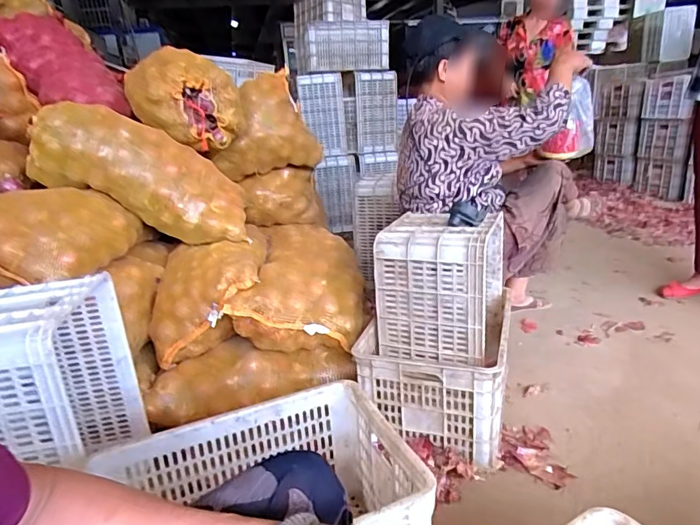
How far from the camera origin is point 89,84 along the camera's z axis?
165.6 centimetres

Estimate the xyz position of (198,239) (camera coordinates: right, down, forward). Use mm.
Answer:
(-487, -75, 1523)

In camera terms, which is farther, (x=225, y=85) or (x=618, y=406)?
(x=225, y=85)

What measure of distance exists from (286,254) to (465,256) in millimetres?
612

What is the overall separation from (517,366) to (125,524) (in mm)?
1396

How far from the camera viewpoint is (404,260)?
1.179m

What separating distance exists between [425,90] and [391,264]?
27.32 inches

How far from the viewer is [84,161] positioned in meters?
1.435

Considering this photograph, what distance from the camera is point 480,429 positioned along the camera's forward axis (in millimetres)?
1078

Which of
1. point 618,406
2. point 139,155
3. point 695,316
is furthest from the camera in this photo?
point 695,316

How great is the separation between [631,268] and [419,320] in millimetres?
1563

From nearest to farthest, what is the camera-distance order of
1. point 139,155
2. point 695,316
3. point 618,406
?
point 618,406 < point 139,155 < point 695,316

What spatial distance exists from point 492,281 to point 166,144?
3.701 feet

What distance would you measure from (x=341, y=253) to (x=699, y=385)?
1114mm

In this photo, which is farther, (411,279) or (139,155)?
(139,155)

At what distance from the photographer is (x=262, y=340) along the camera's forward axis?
51.17 inches

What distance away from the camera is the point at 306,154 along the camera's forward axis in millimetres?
1867

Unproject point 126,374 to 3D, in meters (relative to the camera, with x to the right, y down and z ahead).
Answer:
(-0.557, 0.279, 1.179)

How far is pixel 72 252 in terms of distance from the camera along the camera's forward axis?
1246 mm

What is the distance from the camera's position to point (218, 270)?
1314 millimetres

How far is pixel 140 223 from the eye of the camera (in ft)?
5.113

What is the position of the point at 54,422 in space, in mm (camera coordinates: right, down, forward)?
(-514, 279, 825)
